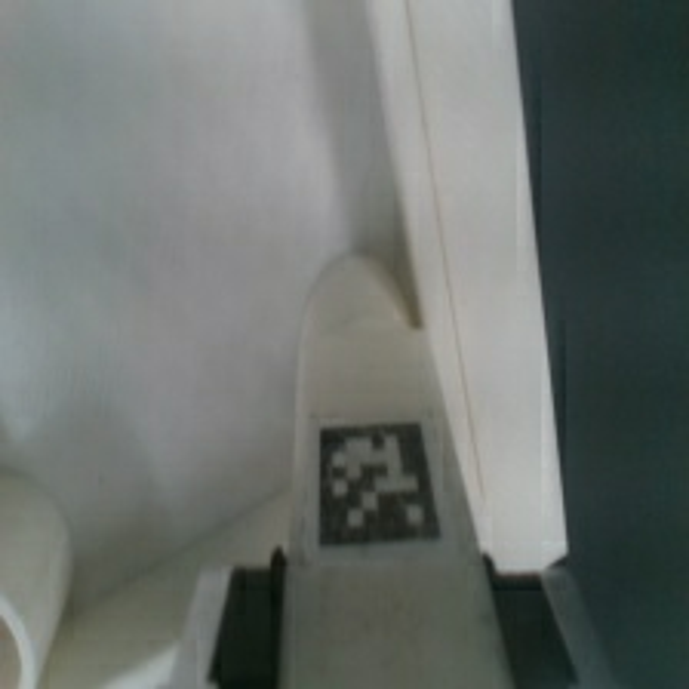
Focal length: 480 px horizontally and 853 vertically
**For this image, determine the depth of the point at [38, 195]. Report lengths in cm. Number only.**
13.0

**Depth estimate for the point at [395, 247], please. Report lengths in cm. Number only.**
14.0

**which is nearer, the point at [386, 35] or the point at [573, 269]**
point at [386, 35]

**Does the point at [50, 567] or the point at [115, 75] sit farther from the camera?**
point at [50, 567]

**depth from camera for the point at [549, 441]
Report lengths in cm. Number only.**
12.8

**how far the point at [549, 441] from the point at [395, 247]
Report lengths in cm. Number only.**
5.1

